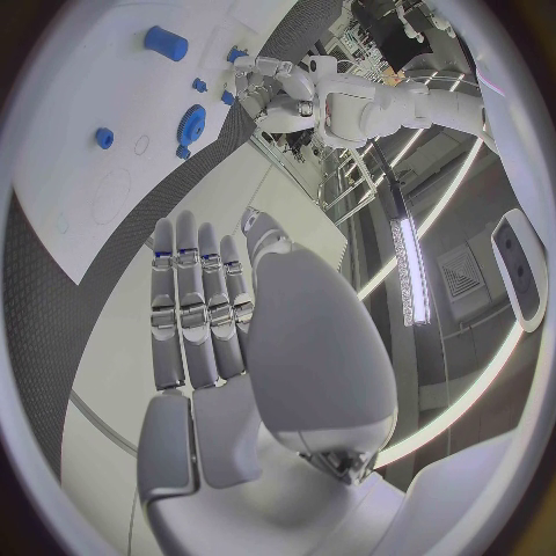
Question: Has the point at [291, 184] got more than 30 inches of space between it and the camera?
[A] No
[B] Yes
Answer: B

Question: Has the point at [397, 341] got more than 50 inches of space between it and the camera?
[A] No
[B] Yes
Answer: B

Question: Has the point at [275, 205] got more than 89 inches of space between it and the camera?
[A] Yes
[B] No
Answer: B

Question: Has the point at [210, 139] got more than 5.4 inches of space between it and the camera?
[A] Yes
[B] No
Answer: A

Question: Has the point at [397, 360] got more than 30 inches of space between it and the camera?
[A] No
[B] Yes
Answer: B

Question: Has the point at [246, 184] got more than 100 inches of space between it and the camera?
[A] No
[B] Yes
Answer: A

